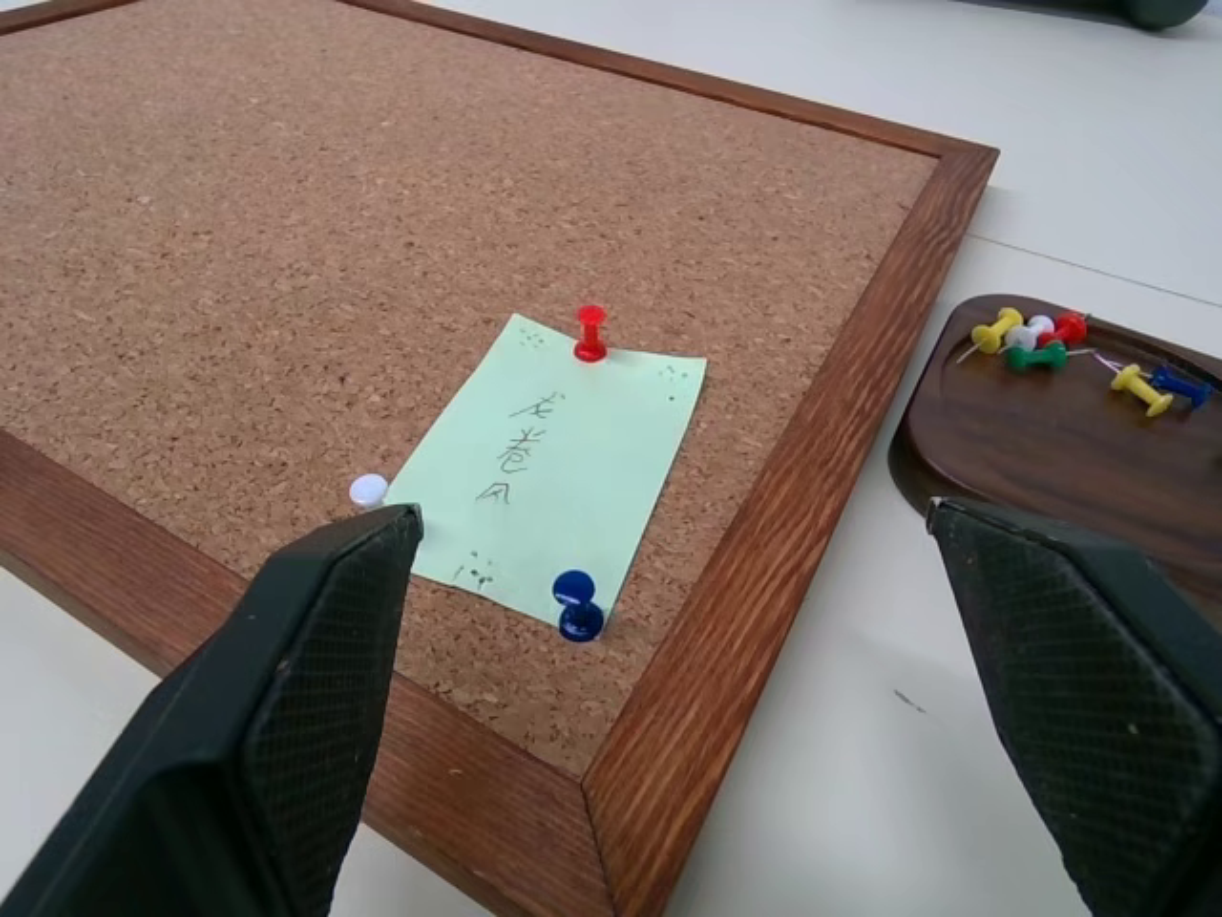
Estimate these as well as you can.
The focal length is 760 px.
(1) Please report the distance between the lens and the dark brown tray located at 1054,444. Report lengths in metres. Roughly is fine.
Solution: 0.17 m
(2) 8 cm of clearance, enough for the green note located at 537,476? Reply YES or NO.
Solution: YES
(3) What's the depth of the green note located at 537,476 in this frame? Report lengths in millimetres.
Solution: 152 mm
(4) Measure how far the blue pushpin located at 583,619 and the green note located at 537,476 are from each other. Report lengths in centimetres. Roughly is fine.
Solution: 4 cm
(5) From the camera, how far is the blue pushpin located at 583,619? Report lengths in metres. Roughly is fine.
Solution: 0.13 m
